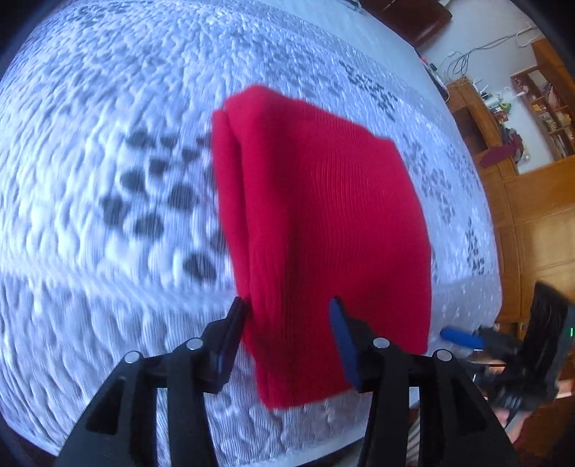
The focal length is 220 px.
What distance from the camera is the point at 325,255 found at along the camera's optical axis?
15.7 centimetres

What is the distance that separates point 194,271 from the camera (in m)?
0.14

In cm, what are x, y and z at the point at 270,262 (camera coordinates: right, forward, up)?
(-1.0, 13.4, -1.1)

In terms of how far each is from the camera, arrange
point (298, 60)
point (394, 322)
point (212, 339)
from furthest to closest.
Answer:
point (298, 60), point (394, 322), point (212, 339)

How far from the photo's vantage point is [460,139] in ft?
2.37

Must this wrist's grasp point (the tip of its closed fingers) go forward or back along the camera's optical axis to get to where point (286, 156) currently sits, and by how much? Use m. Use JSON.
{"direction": "forward", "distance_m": 0.028}

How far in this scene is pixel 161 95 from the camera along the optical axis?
14.7 centimetres

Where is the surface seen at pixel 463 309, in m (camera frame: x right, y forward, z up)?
(0.383, 0.350, -0.141)

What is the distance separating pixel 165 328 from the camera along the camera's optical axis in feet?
0.37

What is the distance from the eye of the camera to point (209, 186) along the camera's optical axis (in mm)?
155

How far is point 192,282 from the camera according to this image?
13.2cm

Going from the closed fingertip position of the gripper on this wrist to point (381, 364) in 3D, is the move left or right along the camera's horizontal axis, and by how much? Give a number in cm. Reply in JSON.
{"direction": "right", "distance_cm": 3.5}

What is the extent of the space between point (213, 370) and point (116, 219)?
0.369 ft

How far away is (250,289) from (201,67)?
249 millimetres

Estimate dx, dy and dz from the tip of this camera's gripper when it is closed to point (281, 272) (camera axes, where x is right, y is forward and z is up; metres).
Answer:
(-0.003, 0.004, 0.018)

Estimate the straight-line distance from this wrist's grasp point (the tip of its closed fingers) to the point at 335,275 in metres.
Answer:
0.05

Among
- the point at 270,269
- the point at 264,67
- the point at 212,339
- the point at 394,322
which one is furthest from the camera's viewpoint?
the point at 264,67

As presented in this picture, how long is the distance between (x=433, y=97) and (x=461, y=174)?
489mm

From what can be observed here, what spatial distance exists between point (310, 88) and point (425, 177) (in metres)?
0.29

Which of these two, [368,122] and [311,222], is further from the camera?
[368,122]

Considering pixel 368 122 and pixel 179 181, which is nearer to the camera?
pixel 179 181

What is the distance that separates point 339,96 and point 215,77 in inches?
8.60

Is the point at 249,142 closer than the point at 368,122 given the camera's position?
Yes

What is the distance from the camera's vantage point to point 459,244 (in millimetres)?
376

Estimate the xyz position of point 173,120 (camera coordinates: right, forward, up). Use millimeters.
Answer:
(-98, 149, 106)

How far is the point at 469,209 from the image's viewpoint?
47.3cm

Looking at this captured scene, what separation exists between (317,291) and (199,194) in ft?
0.36
